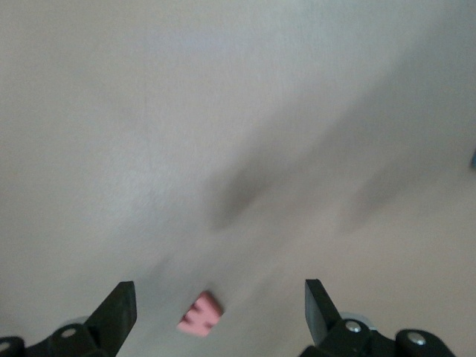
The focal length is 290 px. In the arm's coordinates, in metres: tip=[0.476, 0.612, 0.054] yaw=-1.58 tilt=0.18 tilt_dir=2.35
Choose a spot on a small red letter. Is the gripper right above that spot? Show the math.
Small red letter: at (199, 313)
Spot straight below the gripper: (233, 242)
Gap right in the image ≈ -0.026 m
Gap up in the image ≈ -0.058 m
Image right, in the arm's axes = (cos(yaw), sin(yaw)) = (cos(-1.58), sin(-1.58)) = (-0.009, -1.000)
Image up, in the arm's axes = (-sin(yaw), cos(yaw)) = (1.000, -0.009)
Move = gap right * image right + gap up * image up = -0.026 * (-0.009, -1.000) + (-0.058) * (1.000, -0.009) = (-0.058, 0.027) m
New position = tip + move = (0.476, 0.612) + (-0.058, 0.027) = (0.418, 0.639) m
Length of the move = sqrt((-0.058)^2 + 0.027^2) = 0.064 m
Lined up (within 0.02 m)? 0.064 >= 0.02, so no
